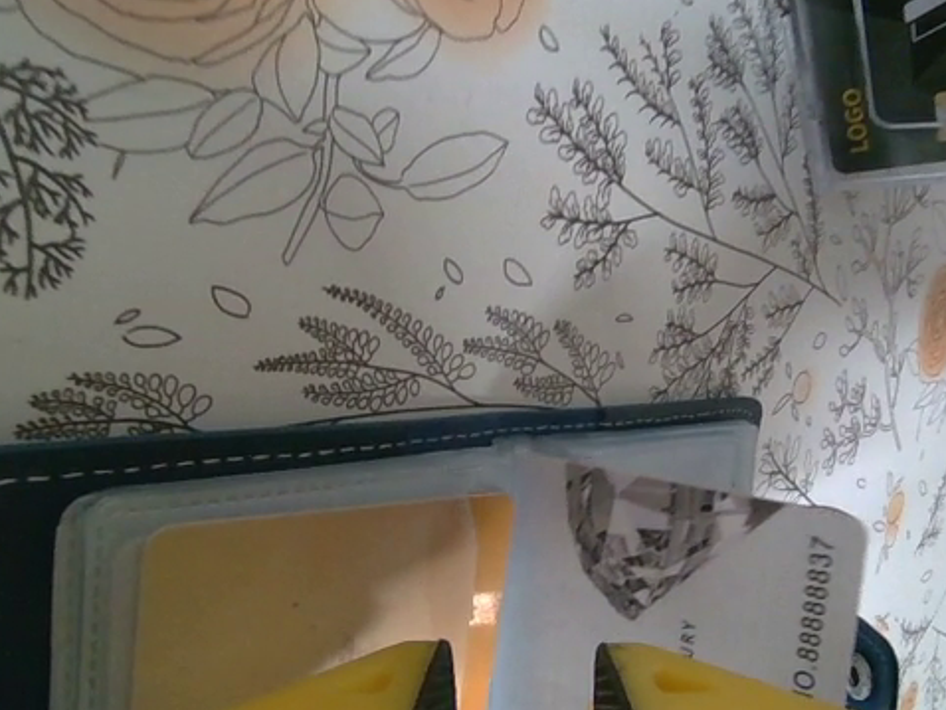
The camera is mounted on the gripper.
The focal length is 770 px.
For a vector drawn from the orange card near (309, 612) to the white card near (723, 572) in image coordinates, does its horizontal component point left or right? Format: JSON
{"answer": "right"}
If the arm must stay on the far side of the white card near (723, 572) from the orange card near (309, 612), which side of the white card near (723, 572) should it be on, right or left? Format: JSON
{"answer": "right"}
